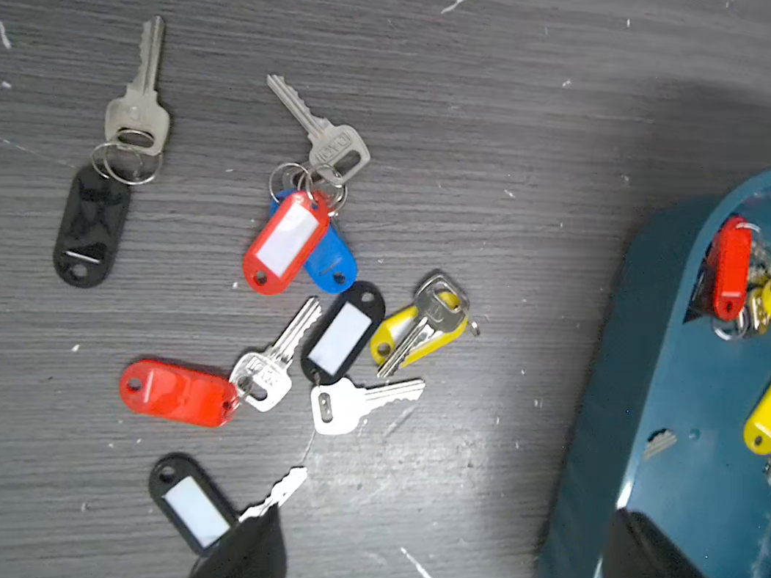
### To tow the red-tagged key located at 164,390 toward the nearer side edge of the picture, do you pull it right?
no

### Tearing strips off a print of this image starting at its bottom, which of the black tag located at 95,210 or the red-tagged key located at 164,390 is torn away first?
the red-tagged key

